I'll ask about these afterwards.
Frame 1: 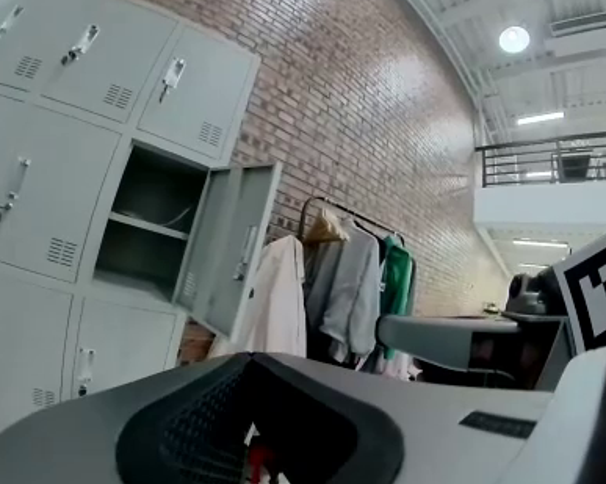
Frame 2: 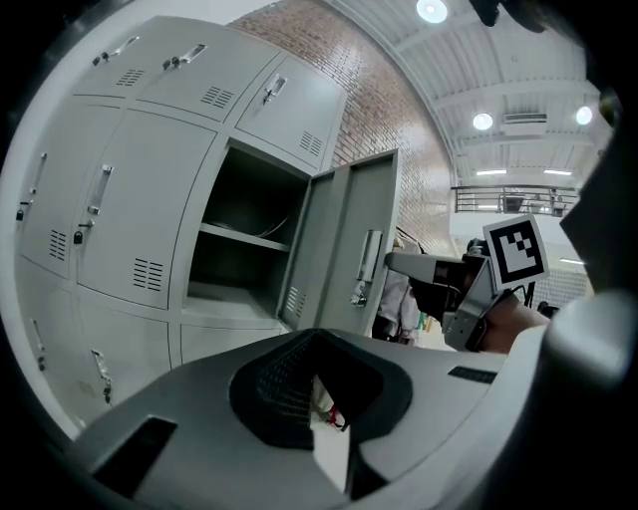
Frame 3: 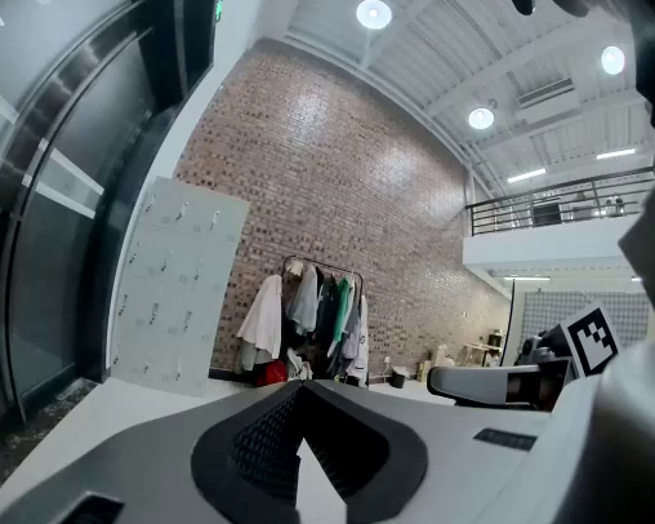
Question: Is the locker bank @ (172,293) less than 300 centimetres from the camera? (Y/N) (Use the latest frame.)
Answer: Y

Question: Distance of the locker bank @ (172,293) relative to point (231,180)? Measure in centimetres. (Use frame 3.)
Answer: 140.9 centimetres

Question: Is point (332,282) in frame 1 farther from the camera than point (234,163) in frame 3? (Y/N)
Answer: N

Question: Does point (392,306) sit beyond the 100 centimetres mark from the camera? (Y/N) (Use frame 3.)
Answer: Y

